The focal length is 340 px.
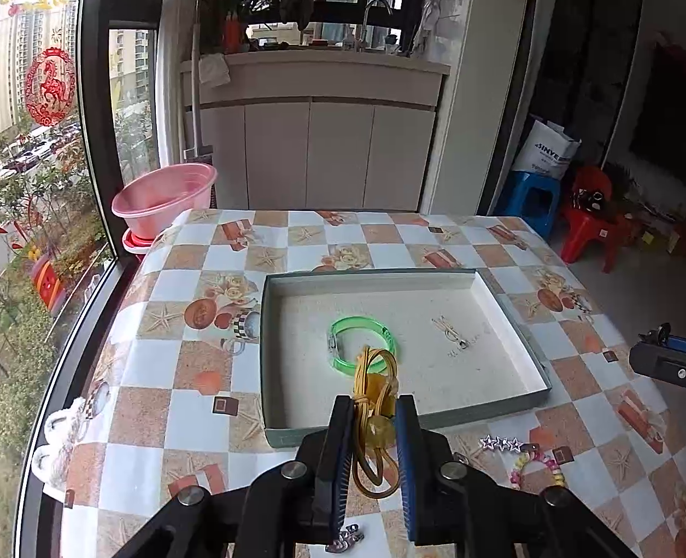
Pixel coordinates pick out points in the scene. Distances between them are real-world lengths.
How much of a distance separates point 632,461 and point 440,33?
187.3cm

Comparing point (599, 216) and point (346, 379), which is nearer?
point (346, 379)

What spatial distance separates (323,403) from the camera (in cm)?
31.2

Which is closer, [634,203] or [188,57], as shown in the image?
[188,57]

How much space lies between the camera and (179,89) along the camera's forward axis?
1215mm

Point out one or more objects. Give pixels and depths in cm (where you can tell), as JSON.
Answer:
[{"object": "heart charm", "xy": [346, 539]}, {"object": "small silver clip", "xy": [451, 331], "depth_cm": 39.6}, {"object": "grey tray", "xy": [285, 432], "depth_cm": 25.4}, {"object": "silver star clip", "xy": [503, 444], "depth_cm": 27.9}, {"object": "pink basin", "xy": [164, 197]}, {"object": "green bangle", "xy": [361, 342]}]

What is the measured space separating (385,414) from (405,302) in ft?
1.079

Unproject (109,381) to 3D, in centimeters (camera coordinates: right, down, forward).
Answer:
(-26.1, 10.1, 29.5)

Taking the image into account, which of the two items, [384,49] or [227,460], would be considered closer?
[227,460]

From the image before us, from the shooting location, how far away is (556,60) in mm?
1379

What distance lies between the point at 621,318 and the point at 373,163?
1540 millimetres

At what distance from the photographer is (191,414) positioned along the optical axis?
28.3 cm

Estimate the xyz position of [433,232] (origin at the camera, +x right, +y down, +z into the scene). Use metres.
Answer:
(0.165, -0.088, 0.603)

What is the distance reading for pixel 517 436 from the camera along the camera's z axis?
28.5cm

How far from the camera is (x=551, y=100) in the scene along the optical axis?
1.522 metres

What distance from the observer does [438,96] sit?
4.497ft

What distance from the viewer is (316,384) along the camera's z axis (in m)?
0.330

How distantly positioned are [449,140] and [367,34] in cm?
92.2
